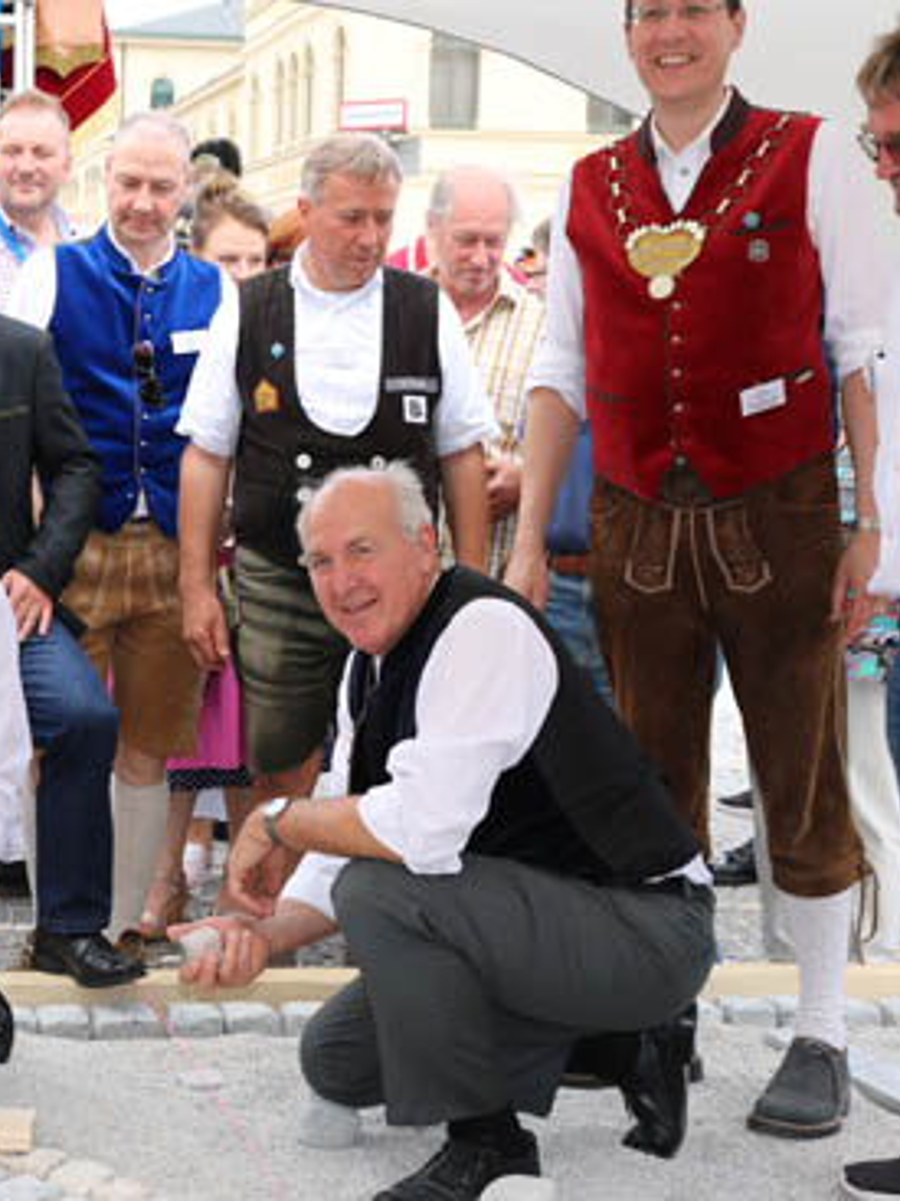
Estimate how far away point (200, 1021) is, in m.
4.36
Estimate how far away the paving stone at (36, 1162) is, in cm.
348.5
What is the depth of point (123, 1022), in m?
4.31
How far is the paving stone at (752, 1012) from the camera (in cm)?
448.8
